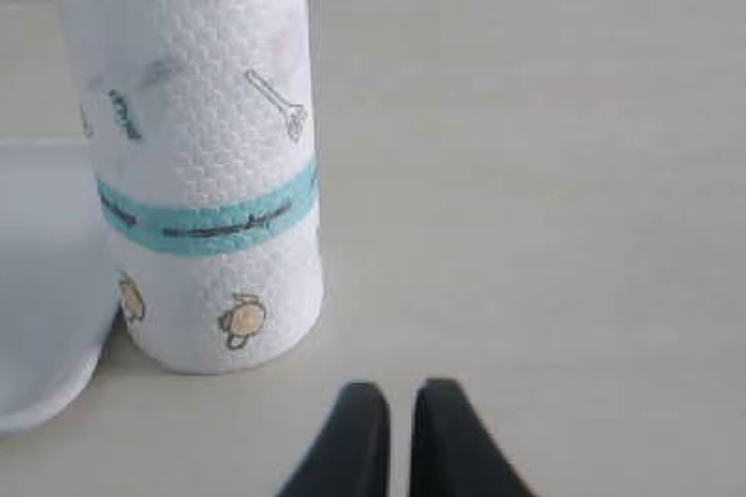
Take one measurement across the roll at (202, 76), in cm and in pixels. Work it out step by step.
Physical span ≈ 7.8 cm
Opposite edges: (80, 84), (311, 70)
Apparent span = √((311 - 80)² + (84 - 70)²) = 231 px
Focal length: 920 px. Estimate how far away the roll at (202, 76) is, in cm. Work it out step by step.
Depth = focal length × physical span / apparent span = 920 × 7.8 / 231 = 31.1 cm
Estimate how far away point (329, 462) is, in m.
0.09
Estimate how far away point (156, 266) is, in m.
0.34
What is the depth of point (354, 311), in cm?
39.9
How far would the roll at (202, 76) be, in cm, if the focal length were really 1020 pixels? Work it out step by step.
Depth = focal length × physical span / apparent span = 1020 × 7.8 / 231 = 34.4 cm
